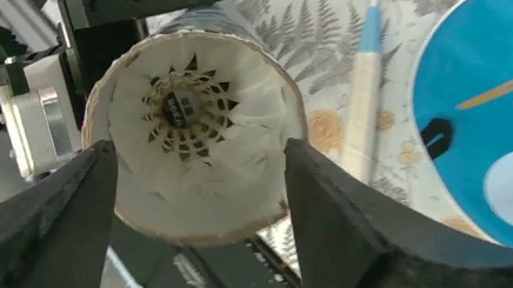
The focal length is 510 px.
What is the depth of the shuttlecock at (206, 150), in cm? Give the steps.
True span ≈ 6.5 cm
Opposite edges: (137, 44), (258, 229)
Apparent span = sqrt((258 - 137)^2 + (229 - 44)^2) = 221 px
Distance = focal length * true span / apparent span = 510 * 6.5 / 221 = 15.0 cm
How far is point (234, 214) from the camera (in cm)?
15.4
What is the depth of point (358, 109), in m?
0.443
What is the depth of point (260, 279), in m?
0.468
